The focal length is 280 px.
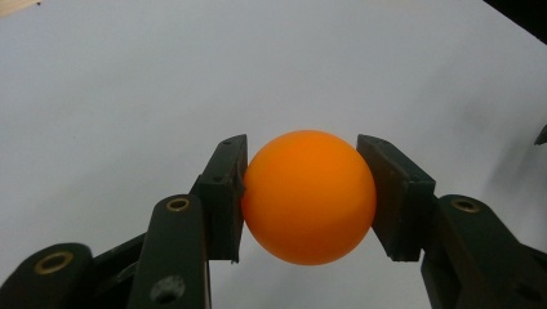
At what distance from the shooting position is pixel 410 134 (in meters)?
0.25

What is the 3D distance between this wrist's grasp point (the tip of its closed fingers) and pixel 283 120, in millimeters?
119

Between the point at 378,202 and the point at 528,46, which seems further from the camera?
the point at 528,46

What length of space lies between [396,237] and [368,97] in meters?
0.20

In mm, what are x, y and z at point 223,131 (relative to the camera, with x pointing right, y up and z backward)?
(-38, 17, -213)

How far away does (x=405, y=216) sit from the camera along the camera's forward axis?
0.08 m

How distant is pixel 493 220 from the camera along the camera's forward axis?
66 millimetres

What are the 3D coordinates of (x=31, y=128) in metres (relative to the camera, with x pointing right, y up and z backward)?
(-0.163, 0.018, -0.187)

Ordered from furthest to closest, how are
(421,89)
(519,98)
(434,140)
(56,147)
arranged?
1. (519,98)
2. (421,89)
3. (434,140)
4. (56,147)

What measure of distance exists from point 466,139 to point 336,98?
13.0 cm

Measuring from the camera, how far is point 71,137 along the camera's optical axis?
19.0 centimetres

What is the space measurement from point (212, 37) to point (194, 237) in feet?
0.73

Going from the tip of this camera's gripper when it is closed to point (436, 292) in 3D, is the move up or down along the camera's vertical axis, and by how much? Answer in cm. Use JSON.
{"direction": "down", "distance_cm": 3.2}

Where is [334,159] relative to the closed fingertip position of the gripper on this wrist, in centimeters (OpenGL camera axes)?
(0.9, 0.1, 2.6)

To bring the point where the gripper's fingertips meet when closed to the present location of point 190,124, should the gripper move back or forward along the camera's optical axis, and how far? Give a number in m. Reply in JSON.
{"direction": "forward", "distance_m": 0.098}

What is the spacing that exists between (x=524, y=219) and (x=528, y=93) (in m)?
0.15

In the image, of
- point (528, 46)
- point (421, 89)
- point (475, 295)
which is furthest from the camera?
point (528, 46)

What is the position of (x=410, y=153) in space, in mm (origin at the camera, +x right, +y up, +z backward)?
(118, 1, -240)

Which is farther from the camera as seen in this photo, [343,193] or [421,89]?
[421,89]

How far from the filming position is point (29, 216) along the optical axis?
167 millimetres

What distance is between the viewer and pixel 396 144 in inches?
9.49

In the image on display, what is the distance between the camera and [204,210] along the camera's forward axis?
7.9cm

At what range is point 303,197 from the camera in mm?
80

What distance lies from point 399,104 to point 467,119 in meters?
0.07

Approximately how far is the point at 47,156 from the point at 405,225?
0.701 feet

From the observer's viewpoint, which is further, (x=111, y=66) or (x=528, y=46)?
(x=528, y=46)

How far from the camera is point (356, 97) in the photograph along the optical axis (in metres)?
0.25
